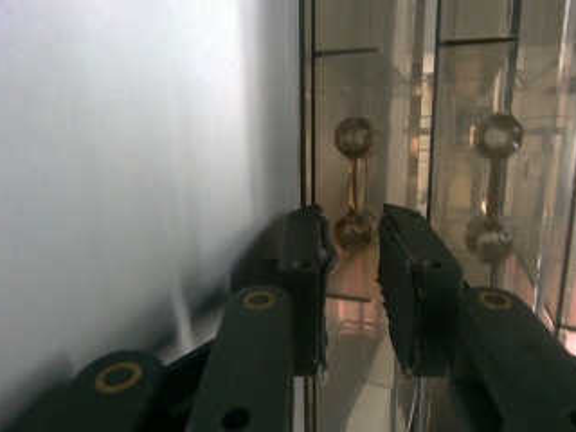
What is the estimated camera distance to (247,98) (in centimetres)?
8.8

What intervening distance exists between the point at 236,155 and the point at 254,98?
1.5cm

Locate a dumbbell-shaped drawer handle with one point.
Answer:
(355, 180)

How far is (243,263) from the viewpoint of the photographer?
0.082 metres

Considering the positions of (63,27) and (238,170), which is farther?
(238,170)

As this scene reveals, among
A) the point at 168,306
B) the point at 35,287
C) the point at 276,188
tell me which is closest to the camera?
the point at 35,287

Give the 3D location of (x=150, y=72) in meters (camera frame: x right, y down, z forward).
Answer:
(-0.021, -0.023, 0.063)

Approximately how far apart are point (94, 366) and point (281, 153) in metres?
0.066

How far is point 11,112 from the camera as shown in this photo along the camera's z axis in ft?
0.150

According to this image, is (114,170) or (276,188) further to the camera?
(276,188)

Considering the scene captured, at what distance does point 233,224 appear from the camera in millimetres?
88

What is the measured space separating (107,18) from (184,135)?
0.021 metres

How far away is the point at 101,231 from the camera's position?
0.058 m

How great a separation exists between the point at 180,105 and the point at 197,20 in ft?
0.053

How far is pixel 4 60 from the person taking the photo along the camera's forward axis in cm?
4.5

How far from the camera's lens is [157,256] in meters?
0.068

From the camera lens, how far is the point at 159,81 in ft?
0.212

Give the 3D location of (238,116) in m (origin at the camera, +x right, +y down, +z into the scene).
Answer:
(-0.011, -0.022, 0.086)
